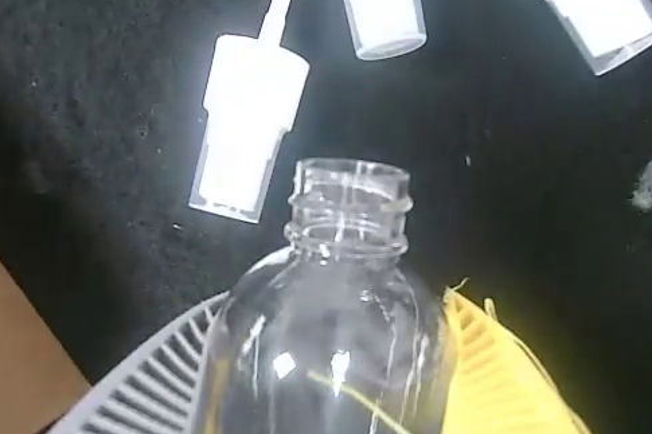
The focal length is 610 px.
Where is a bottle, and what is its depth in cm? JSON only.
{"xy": [331, 352], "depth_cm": 9.8}
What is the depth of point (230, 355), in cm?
10.3
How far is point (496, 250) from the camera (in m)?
0.163
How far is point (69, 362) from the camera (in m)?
0.176
